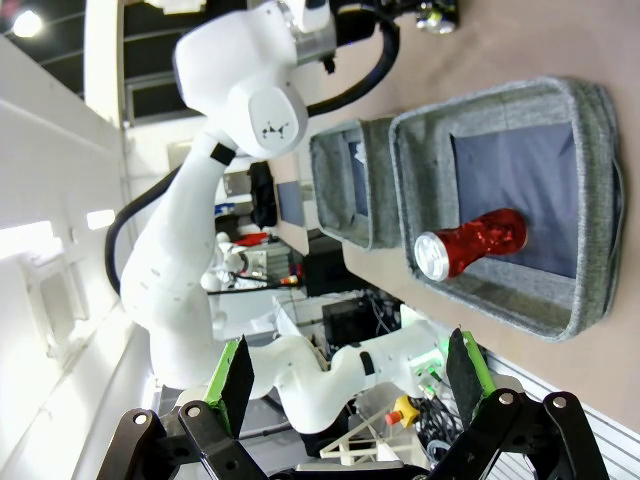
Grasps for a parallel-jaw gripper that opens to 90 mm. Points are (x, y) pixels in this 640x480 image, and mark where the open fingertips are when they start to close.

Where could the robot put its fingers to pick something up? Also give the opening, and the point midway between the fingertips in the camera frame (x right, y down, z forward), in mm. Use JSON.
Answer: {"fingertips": [[445, 217], [461, 285]], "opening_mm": 71, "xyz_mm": [139, 3, 357]}

